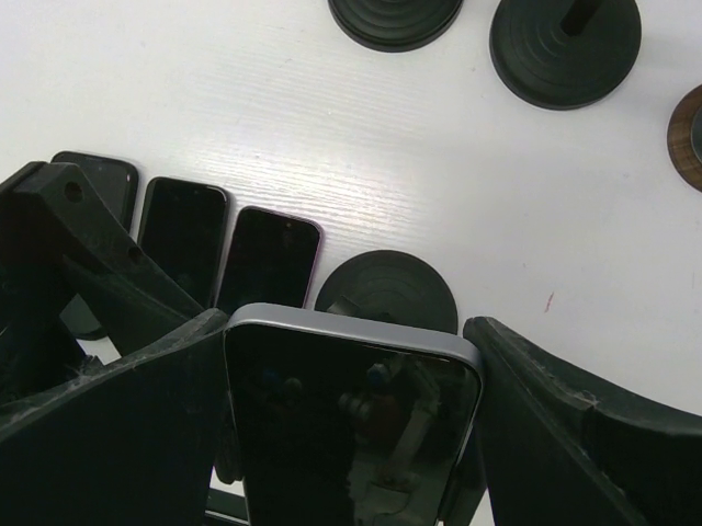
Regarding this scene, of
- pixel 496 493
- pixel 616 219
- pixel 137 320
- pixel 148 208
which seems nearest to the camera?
pixel 496 493

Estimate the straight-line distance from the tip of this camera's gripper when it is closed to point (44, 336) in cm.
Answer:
11.7

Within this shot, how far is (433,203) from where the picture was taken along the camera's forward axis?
1.235 feet

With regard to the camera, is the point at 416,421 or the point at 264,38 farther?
the point at 264,38

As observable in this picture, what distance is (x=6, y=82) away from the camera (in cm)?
40.9

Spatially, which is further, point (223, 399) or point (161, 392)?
point (223, 399)

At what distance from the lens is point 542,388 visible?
0.089 m

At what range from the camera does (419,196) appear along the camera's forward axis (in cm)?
37.7

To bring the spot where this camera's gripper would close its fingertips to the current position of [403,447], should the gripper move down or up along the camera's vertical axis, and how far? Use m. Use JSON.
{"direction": "down", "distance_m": 0.034}

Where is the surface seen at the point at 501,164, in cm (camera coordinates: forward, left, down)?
(37.2, -12.0, -7.8)

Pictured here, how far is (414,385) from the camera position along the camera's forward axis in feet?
0.400

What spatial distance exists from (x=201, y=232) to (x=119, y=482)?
1.073 feet

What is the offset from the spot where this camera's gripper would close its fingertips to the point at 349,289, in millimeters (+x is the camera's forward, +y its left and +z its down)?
(224, 1, 3)

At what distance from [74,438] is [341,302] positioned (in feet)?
1.019

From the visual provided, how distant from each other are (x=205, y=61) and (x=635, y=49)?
1.113 ft

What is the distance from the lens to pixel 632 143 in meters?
0.363

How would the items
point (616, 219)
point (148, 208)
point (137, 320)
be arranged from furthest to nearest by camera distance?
point (148, 208) > point (616, 219) > point (137, 320)

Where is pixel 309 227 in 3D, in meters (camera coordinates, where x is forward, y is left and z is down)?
(0.379, 0.033, -0.028)

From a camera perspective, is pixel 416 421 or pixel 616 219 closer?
pixel 416 421

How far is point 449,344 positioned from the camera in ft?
0.386

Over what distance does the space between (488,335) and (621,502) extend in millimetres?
61

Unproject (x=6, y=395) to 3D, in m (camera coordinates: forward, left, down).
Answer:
(0.162, 0.118, 0.045)

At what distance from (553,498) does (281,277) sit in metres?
0.311

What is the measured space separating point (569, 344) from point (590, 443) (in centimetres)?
32.6

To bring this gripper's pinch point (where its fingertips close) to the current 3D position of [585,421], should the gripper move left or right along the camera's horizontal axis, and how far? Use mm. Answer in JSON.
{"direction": "right", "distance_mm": 36}

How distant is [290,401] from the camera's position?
0.428ft

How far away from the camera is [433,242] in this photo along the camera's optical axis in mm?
376
